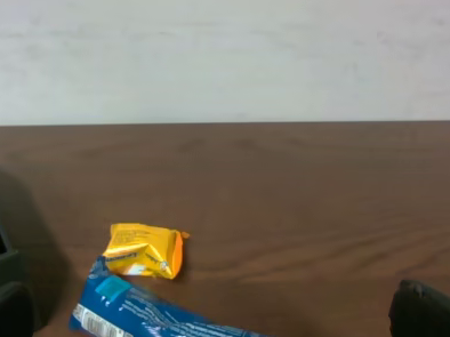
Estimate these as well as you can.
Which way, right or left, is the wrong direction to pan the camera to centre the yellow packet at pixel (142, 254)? right
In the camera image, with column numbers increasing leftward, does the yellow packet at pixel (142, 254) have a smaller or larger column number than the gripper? larger
